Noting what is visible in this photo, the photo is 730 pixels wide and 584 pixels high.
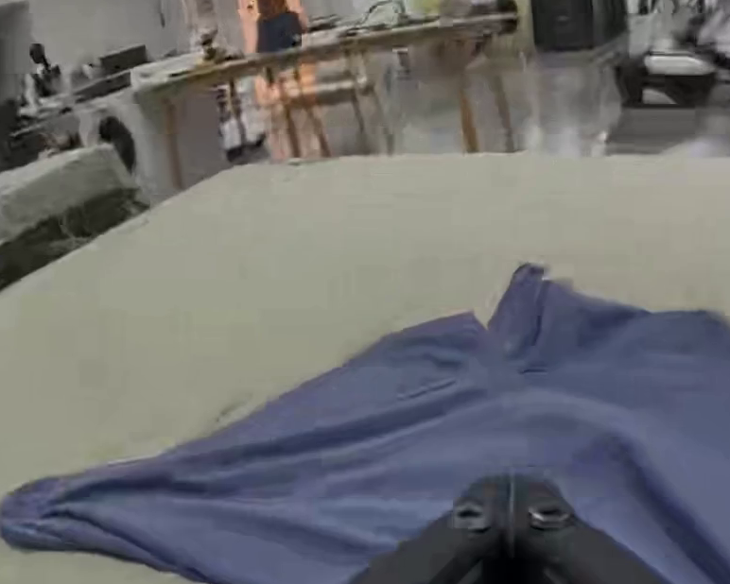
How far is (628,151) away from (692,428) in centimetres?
251.0

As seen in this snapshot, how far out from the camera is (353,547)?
0.314 m

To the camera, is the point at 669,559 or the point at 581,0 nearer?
the point at 669,559

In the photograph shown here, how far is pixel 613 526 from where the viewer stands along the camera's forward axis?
0.270 metres

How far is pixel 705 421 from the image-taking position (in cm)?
31.0

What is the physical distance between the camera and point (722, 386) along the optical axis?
12.87 inches

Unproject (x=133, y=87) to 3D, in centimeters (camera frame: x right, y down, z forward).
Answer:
(-120.0, -96.4, 244.1)

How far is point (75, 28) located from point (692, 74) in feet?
23.645

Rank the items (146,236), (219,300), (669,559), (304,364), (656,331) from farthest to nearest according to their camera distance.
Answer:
(146,236), (219,300), (304,364), (656,331), (669,559)

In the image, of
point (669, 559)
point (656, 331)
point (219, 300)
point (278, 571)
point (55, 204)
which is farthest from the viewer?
point (55, 204)

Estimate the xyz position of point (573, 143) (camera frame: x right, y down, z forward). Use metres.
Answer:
(1.150, -0.845, 2.768)

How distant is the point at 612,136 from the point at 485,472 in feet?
9.571

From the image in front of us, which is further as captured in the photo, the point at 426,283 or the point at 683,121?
the point at 683,121

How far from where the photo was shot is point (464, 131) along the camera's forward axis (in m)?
1.901

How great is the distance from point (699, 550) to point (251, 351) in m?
0.451

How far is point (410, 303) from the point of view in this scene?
0.578 meters

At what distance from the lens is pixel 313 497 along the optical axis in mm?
356

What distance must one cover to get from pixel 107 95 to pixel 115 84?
7.7 cm

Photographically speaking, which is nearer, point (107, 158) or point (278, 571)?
point (278, 571)

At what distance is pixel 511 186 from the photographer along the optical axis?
0.869 m

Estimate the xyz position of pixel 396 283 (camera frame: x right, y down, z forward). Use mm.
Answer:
(37, -10, 630)

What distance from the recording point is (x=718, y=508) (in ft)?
0.813

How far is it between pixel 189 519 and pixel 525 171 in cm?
80.9
